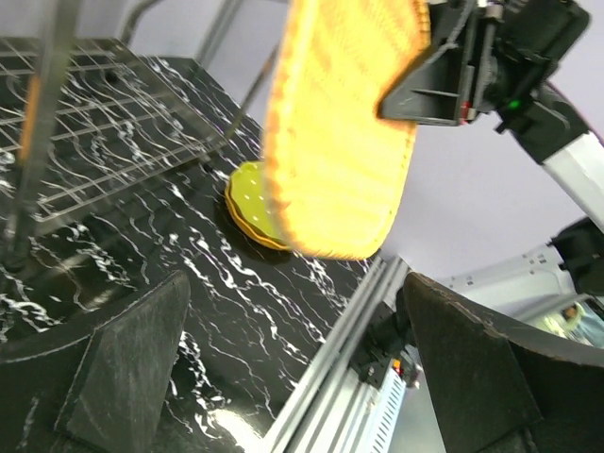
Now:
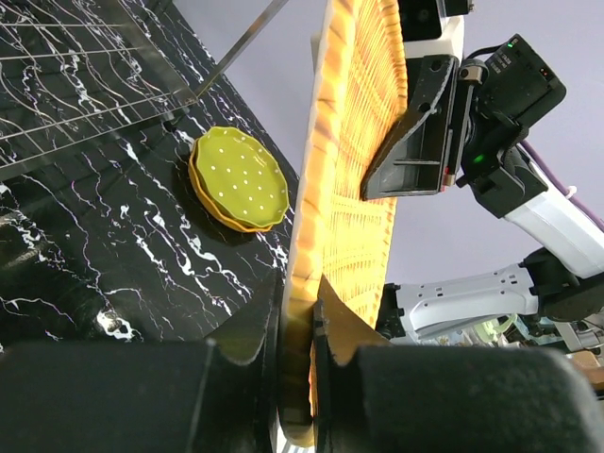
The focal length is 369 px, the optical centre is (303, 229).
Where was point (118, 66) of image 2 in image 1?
[162, 127]
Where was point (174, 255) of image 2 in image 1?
[217, 272]
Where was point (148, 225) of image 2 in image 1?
[194, 248]
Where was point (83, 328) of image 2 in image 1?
hidden
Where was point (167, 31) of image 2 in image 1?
[202, 94]
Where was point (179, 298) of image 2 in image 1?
[224, 307]
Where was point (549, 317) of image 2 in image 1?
[588, 292]
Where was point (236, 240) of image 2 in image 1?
[274, 257]
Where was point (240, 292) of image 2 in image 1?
[280, 301]
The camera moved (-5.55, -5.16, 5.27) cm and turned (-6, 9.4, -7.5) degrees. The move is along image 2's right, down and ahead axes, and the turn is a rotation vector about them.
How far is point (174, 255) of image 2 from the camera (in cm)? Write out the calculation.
Same point in image 1: (217, 272)
Lens distortion: small
Corrected for the turn = (217, 272) rotated by (6, -9.4, 7.5) degrees = (148, 218)
Shift in y = 218 − 255 = -37 px
Pixels from centre = 218 − 229 = -11 px
Depth = (focal length × move down − pixels from centre × move ahead) / shift = (369 × (-5.16) − (-11) × 5.27) / (-37) = (-1904.04 − (-57.97)) / (-37) = -1846.07 / (-37) = 49.9 cm
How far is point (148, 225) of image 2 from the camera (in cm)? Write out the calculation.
Same point in image 1: (194, 248)
Lens distortion: small
Corrected for the turn = (194, 248) rotated by (6, -9.4, 7.5) degrees = (125, 190)
Shift in y = 190 − 225 = -35 px
Pixels from centre = 190 − 229 = -39 px
Depth = (focal length × move down − pixels from centre × move ahead) / shift = (369 × (-5.16) − (-39) × 5.27) / (-35) = (-1904.04 − (-205.53)) / (-35) = -1698.51 / (-35) = 48.5 cm
